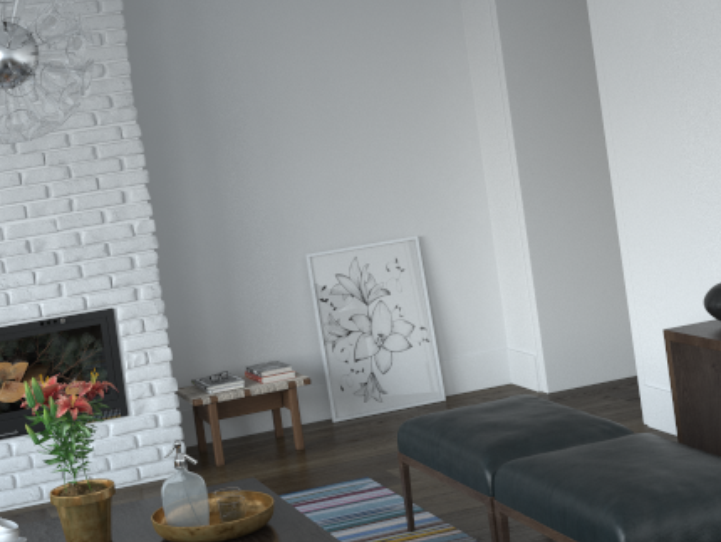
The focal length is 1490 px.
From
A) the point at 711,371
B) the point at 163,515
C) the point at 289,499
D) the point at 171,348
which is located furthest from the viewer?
the point at 171,348

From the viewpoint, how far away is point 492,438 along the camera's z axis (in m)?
5.18

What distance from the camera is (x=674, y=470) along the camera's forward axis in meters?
4.50

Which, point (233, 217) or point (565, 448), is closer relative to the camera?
point (565, 448)

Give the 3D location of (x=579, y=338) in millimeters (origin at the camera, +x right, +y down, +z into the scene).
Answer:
(1138, 343, 8030)

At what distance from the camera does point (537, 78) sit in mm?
7855

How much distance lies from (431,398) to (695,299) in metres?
1.99

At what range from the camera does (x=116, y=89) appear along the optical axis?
22.7ft

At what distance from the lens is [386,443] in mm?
7297

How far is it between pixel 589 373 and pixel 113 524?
3.77 metres

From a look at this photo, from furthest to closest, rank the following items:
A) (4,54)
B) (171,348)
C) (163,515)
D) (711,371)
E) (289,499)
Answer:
(171,348), (289,499), (711,371), (163,515), (4,54)

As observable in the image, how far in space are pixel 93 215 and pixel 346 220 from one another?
1584mm

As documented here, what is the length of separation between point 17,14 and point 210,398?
3.03 m

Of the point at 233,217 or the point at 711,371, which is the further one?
the point at 233,217

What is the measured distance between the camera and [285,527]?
4.62 meters

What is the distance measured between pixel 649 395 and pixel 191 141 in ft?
8.46

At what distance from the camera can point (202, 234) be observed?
7704mm

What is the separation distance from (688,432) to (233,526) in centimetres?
220

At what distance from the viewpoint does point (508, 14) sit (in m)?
7.78

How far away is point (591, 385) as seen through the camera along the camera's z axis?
8.06 metres

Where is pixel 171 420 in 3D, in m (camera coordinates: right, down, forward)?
(-0.90, 0.71, 7.10)

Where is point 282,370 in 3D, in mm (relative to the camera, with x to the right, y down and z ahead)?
(-390, 487, 7431)

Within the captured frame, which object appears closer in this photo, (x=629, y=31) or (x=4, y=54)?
(x=4, y=54)
